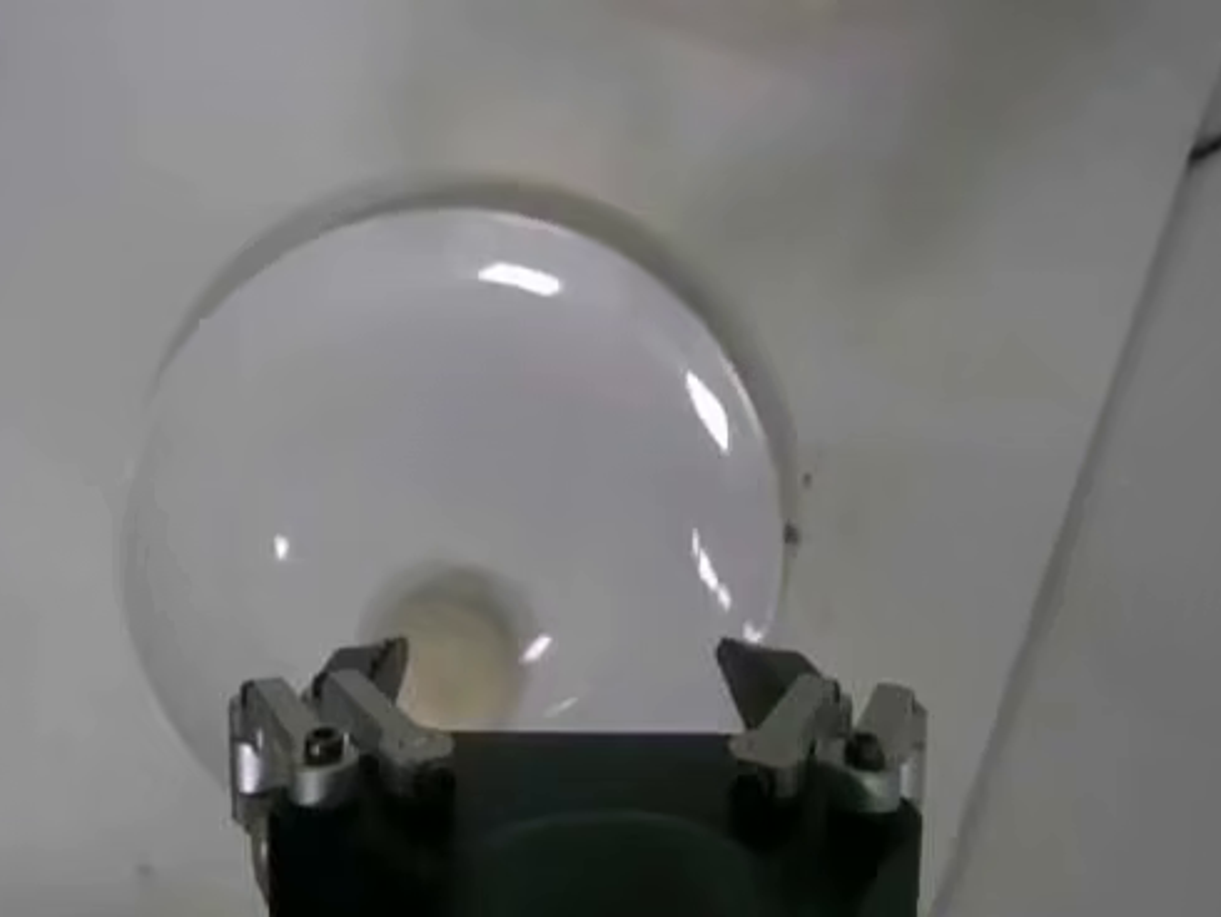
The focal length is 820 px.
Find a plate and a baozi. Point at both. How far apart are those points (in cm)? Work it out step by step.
Plate: pixel (472, 402), depth ≈ 40.2 cm
Baozi: pixel (449, 656), depth ≈ 39.5 cm
Difference in the image plane ≈ 12.4 cm
Depth difference = 40.2 - 39.5 = 0.7 cm
Total distance = √(difference in the image plane² + depth difference²) = √(12.4² + 0.7²) = 12.4 cm
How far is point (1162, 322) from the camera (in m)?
0.443
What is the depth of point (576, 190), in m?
0.406
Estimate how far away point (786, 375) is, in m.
0.425
